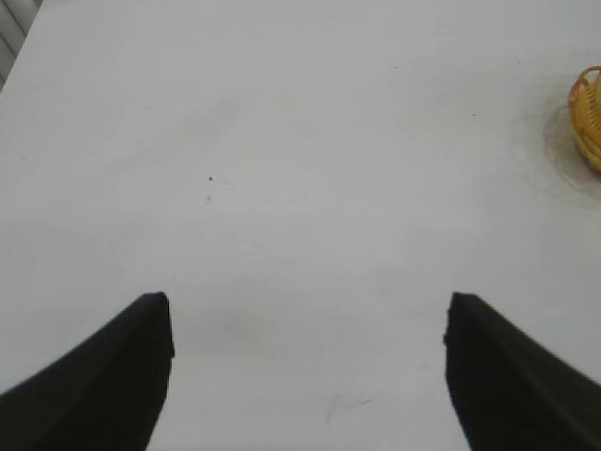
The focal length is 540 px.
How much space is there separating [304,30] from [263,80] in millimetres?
81

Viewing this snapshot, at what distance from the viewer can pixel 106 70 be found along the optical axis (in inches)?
19.71

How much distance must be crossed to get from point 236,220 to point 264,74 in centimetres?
16.1

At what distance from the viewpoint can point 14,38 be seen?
2.107 feet

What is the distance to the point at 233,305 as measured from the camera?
369 mm

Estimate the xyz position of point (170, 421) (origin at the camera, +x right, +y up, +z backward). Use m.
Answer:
(-0.078, -0.117, -0.330)

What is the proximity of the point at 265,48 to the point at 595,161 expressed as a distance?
30.3 cm

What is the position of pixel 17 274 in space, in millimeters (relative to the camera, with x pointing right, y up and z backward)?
(-199, -34, -386)

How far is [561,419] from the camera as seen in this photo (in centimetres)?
7.4

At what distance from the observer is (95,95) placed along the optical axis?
48.4 centimetres

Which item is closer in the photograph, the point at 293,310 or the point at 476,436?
the point at 476,436

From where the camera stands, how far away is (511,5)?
1.781ft

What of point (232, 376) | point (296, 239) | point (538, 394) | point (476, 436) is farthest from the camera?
point (296, 239)

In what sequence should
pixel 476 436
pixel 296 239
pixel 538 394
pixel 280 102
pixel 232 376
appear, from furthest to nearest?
pixel 280 102 → pixel 296 239 → pixel 232 376 → pixel 476 436 → pixel 538 394

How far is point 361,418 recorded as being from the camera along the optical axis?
0.327m

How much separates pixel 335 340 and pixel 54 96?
1.096 ft

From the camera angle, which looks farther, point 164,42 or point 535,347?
point 164,42

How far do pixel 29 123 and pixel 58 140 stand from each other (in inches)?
1.39

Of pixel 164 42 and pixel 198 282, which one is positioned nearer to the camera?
pixel 198 282

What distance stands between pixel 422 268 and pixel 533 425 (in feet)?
0.991

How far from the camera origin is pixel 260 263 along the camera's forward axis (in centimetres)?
38.6

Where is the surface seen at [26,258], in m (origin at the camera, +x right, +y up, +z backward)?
(-0.196, -0.023, -0.393)

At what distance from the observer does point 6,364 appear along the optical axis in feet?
1.151
